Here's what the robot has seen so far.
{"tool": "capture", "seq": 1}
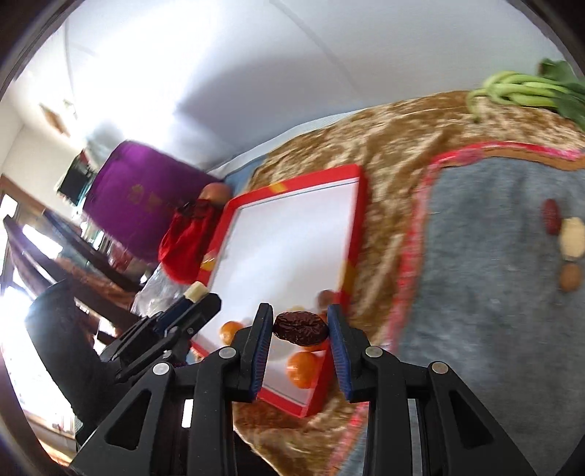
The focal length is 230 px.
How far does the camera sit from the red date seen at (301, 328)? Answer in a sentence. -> The photo places the red date seen at (301, 328) at a depth of 4.3 inches.
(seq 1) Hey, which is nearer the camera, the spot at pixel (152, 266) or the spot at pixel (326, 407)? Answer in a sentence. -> The nearer to the camera, of the spot at pixel (152, 266) and the spot at pixel (326, 407), is the spot at pixel (326, 407).
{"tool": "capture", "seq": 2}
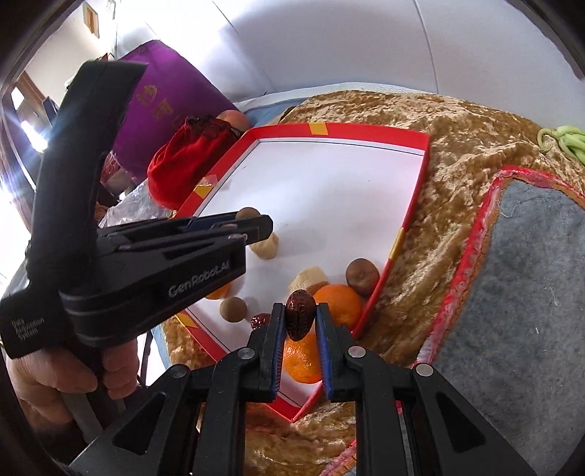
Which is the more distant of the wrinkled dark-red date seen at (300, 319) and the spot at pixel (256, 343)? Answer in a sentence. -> Between the wrinkled dark-red date seen at (300, 319) and the spot at pixel (256, 343), the greater distance from the camera belongs to the wrinkled dark-red date seen at (300, 319).
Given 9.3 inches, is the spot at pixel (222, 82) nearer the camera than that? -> No.
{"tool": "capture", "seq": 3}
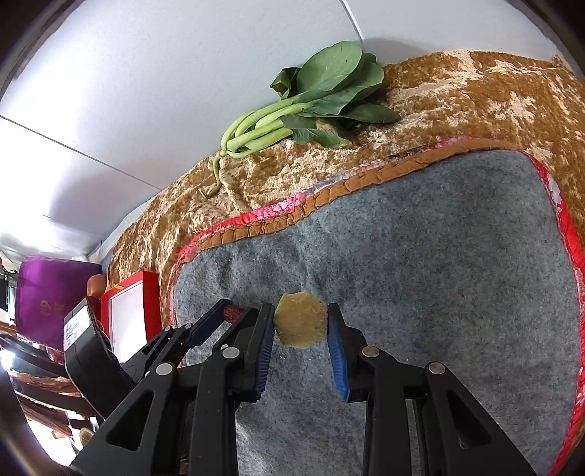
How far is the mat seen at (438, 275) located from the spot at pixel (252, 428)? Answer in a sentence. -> Going straight from the mat seen at (438, 275) to the spot at pixel (252, 428) covers 8.4 inches.
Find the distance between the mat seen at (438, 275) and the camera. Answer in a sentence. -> From the look of it, the mat seen at (438, 275) is 4.8 inches from the camera.
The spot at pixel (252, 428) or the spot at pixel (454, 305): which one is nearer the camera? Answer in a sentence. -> For the spot at pixel (252, 428) versus the spot at pixel (454, 305), closer to the camera is the spot at pixel (454, 305).
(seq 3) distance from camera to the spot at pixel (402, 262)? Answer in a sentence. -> The camera depth at the spot at pixel (402, 262) is 5.3 inches.
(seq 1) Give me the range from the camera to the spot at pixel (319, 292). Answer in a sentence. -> Along the camera's viewing axis, the spot at pixel (319, 292) is 8.1 inches out.
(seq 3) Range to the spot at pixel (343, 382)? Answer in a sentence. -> The depth of the spot at pixel (343, 382) is 2.8 inches.
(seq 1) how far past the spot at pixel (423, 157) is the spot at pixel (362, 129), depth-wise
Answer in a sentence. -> Subtracting the depth of the spot at pixel (423, 157) from that of the spot at pixel (362, 129) gives 3.2 inches.
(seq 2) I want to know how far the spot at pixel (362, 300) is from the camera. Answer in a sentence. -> From where the picture was taken, the spot at pixel (362, 300) is about 5.5 inches away.
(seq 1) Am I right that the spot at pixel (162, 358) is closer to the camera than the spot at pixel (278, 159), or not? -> Yes.
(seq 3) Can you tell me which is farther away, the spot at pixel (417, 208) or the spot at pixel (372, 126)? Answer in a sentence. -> Of the pair the spot at pixel (417, 208) and the spot at pixel (372, 126), the one farther out is the spot at pixel (372, 126).
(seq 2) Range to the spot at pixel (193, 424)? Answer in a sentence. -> Along the camera's viewing axis, the spot at pixel (193, 424) is 2.1 inches out.
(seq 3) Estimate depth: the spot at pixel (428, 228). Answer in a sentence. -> The spot at pixel (428, 228) sits 5.1 inches from the camera.
